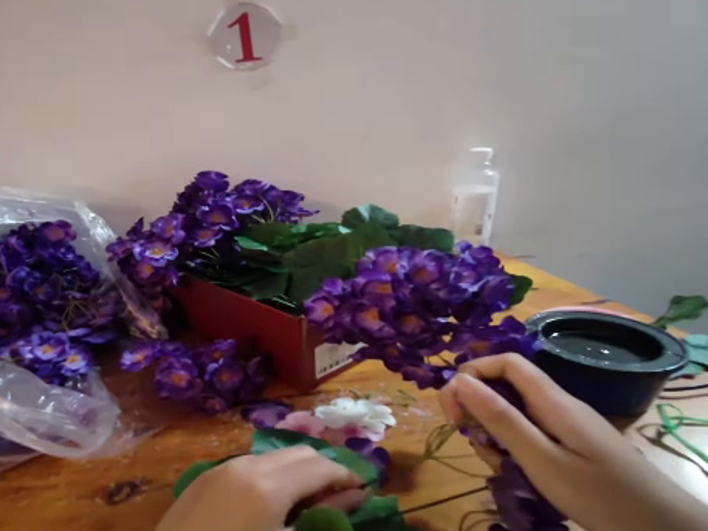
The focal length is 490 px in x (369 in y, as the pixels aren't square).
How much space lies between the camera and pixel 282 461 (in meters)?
0.248

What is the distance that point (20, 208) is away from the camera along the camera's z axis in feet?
1.780

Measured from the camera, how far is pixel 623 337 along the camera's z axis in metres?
0.530

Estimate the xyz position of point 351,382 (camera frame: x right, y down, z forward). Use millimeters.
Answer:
(-7, 158, 513)

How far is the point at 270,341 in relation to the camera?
19.40 inches

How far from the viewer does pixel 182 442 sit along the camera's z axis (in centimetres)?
40.6

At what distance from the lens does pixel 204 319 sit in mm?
557

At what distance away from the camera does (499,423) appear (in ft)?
0.826

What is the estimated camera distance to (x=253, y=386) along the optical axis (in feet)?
1.512

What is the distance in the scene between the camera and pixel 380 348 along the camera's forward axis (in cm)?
40.6

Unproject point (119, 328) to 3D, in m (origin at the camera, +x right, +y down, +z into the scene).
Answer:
(-0.275, 0.101, 0.527)

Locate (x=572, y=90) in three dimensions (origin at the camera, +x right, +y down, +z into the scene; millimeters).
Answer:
(316, -355, 860)

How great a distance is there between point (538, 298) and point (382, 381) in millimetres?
306
